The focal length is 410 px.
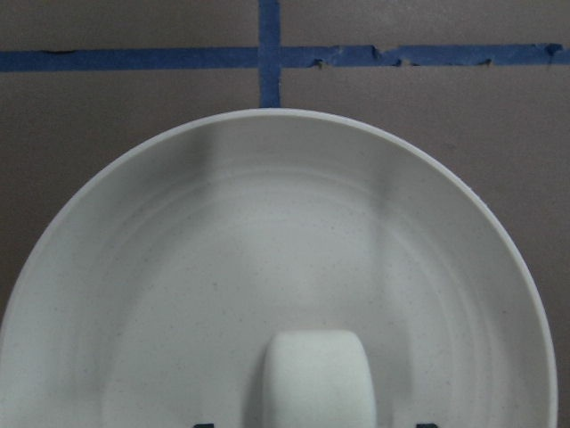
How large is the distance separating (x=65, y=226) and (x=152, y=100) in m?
0.067

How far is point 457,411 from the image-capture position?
6.44 inches

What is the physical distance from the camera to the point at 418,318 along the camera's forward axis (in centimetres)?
17.0

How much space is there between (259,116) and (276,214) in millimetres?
42

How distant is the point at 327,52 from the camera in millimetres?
186

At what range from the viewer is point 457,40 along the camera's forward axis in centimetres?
18.6

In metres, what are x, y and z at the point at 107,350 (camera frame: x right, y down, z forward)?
(-0.072, 0.054, 0.167)

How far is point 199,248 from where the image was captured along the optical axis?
0.568 ft

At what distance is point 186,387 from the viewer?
0.167 metres

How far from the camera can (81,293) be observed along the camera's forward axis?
6.38 inches

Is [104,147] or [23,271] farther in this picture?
[104,147]

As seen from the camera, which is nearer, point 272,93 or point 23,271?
point 23,271

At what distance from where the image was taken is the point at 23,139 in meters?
0.182

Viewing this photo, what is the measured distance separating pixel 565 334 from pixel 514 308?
0.041m

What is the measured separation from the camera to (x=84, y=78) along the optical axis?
0.184 m

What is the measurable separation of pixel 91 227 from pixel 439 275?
139 mm

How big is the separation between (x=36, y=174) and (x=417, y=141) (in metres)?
0.167

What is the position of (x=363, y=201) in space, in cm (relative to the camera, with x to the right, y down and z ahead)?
(3.3, -0.6, 17.3)

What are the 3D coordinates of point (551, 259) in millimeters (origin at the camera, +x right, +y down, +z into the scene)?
(114, 19, 177)

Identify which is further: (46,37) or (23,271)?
(46,37)

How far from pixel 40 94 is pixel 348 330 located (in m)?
0.169
